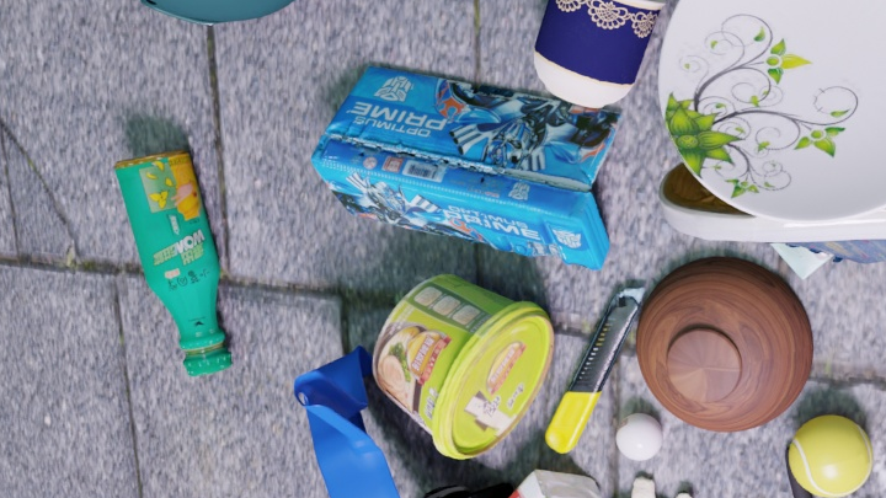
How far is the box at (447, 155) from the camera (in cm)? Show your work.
Edges: (311, 161), (600, 212)
True span across the view ≈ 24.5 cm
Span in the image = sqrt((600 - 311)^2 + (212 - 161)^2) = 293 px
Focal length ≈ 1130 px
Depth = focal length * true span / span in the image = 1130 * 24.5 / 293 = 94.5 cm
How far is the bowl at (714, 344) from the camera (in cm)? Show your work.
Edges: (635, 344), (814, 344)
True span across the view ≈ 14.2 cm
Span in the image = 814 - 635 = 179 px
Depth = focal length * true span / span in the image = 1130 * 14.2 / 179 = 89.6 cm
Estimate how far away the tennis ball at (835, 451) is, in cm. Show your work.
Edges: (786, 456), (873, 456)
True span across the view ≈ 6.9 cm
Span in the image = 873 - 786 = 87 px
Depth = focal length * true span / span in the image = 1130 * 6.9 / 87 = 89.6 cm
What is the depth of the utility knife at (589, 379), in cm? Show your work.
Edges: (634, 284), (554, 451)
True span across the view ≈ 15.9 cm
Span in the image = sqrt((634 - 554)^2 + (451 - 284)^2) = 185 px
Depth = focal length * true span / span in the image = 1130 * 15.9 / 185 = 97.1 cm
